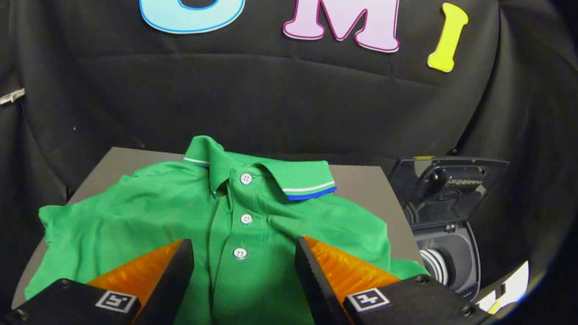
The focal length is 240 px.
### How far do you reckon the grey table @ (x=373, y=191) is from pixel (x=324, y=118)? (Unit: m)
Roughly 0.519 m in a straight line.

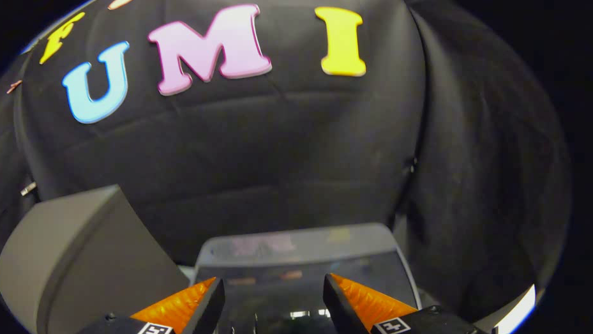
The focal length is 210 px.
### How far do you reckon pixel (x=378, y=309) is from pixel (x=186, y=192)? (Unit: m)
Roughly 0.722 m in a straight line.

